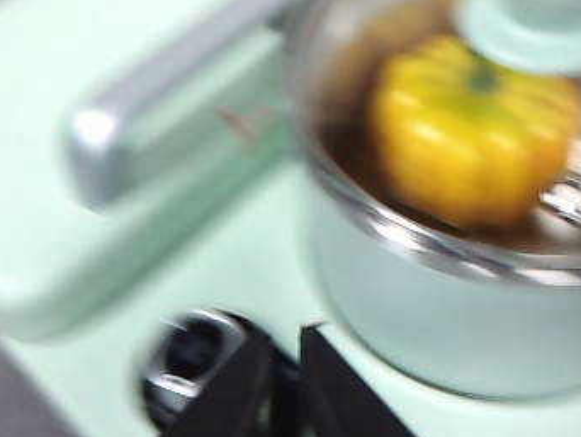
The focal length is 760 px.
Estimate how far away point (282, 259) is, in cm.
31.1
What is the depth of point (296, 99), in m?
0.247
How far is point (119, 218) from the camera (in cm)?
29.1
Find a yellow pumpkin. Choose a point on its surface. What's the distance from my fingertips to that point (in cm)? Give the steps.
Where the fingertips would meet: pixel (288, 355), depth ≈ 12.3 cm
Yellow pumpkin: pixel (469, 131), depth ≈ 27.8 cm
Ahead = object depth - fingertip depth = 27.8 - 12.3 = 15.5 cm
Right of the fingertips ≈ 6.7 cm
Down from the fingertips ≈ -4.4 cm
Total distance = √(ahead² + right² + down²) = √(15.5² + 6.7² + (-4.4)²) = 17.4 cm
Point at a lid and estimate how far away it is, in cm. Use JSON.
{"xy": [546, 92], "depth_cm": 28.4}
